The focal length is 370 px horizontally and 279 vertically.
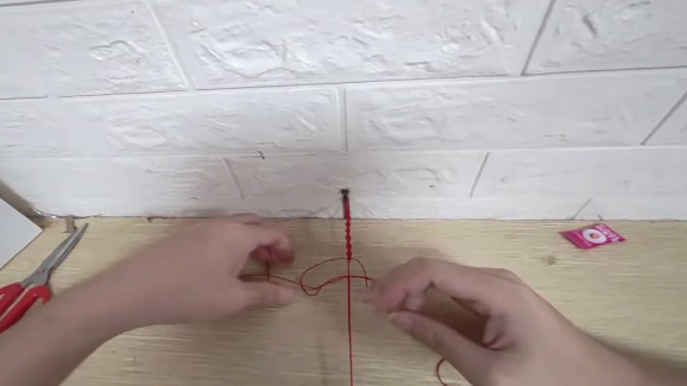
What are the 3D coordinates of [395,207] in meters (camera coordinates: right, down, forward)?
(0.046, 0.016, 0.359)

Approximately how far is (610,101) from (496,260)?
0.18 meters

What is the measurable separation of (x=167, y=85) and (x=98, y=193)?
198 mm

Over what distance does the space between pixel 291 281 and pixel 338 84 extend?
213 millimetres

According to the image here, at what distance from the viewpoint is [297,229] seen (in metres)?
0.37

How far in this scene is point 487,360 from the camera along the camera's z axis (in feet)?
0.74

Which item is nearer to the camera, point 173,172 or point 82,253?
point 173,172

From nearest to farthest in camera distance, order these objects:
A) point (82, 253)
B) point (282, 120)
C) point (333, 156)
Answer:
point (282, 120) < point (333, 156) < point (82, 253)

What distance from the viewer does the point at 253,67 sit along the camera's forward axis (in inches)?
8.21

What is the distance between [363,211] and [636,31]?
0.25 m

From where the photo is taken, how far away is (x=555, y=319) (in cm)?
22.9

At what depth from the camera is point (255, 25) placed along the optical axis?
183mm

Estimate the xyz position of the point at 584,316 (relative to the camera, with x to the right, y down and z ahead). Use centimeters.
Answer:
(16.8, 11.3, 31.0)

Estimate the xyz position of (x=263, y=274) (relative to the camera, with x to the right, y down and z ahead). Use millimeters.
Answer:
(-70, 91, 329)

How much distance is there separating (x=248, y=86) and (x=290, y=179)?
120 mm

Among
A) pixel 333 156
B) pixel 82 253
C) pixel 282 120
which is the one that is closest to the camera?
pixel 282 120

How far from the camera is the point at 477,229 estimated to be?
1.204 ft

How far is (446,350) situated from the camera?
0.24 meters

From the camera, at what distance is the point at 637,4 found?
0.609ft

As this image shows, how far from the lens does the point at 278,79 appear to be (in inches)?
8.58

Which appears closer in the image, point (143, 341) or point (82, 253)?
point (143, 341)

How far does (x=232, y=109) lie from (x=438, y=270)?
0.603 feet

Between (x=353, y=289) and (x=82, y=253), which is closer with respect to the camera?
(x=353, y=289)
